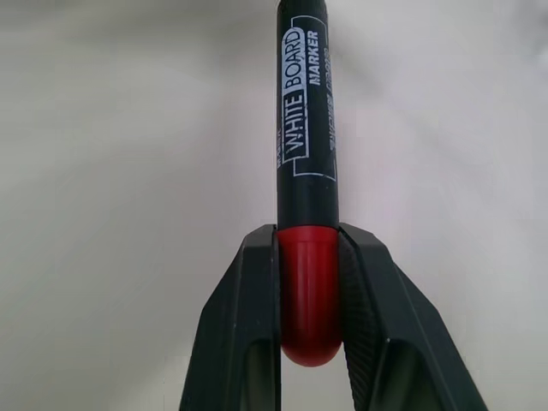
**Question:** Tell me: the red marker seen at column 307, row 155 or the surface at column 248, row 271, which is nearer the camera?
1: the red marker seen at column 307, row 155
2: the surface at column 248, row 271
**Answer:** 2

**Question:** I'd like to know the distance between the surface at column 248, row 271 and the red marker seen at column 307, row 155.
1: 3.7 cm
2: 6.3 cm
3: 2.1 cm
**Answer:** 1

**Question:** Depth estimate for the surface at column 363, row 261, please.
1: 10.3 cm
2: 7.0 cm
**Answer:** 2

